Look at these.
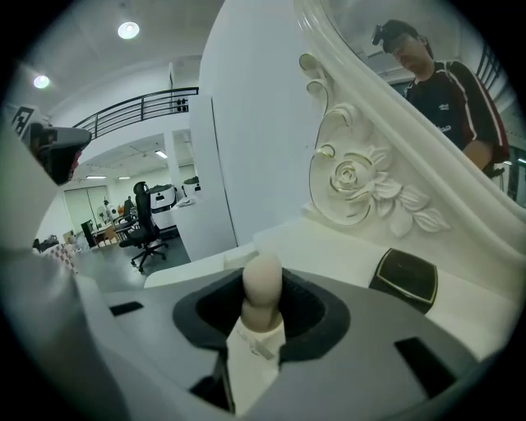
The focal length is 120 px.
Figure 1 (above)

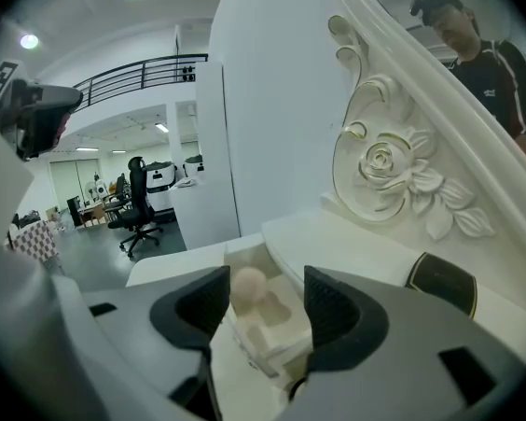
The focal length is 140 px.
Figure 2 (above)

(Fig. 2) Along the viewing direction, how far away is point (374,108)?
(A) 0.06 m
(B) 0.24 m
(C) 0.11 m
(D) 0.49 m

(C)

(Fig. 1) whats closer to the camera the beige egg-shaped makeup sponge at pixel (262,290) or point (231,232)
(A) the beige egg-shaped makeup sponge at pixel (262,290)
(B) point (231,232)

(A)

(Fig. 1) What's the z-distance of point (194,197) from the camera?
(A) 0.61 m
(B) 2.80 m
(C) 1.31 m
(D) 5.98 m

(C)

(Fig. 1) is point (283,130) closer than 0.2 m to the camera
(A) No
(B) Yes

(A)

